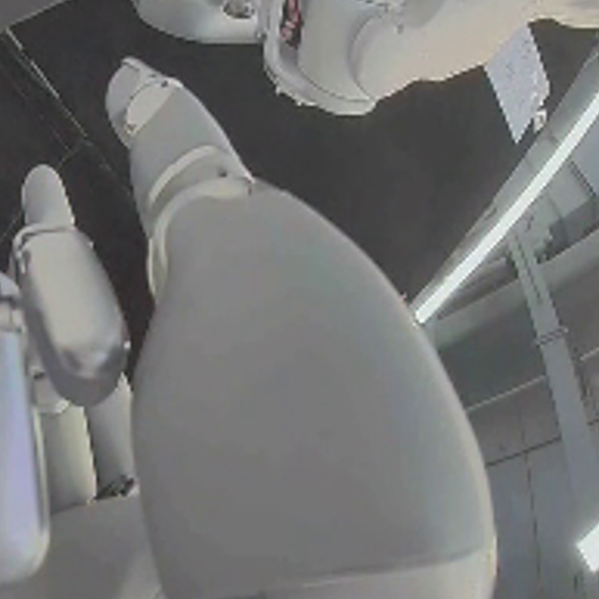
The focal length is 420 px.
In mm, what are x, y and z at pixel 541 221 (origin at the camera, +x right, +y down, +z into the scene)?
(1785, -396, 2869)

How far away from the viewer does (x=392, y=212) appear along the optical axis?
1190 millimetres

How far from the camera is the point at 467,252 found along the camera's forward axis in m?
2.36

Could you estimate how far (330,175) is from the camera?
109.2 centimetres

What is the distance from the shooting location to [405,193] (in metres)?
1.18

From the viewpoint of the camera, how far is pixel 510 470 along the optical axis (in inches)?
107.92

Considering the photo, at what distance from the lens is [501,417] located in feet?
9.26

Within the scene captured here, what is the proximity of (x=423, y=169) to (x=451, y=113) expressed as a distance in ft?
0.48

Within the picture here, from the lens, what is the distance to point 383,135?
1087mm

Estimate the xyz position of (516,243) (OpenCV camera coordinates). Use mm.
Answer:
(1499, -266, 2748)

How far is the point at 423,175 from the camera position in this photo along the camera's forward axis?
3.838ft

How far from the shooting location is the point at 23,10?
0.32 metres

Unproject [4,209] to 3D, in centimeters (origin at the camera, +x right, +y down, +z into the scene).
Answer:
(-57.4, -13.7, 67.0)
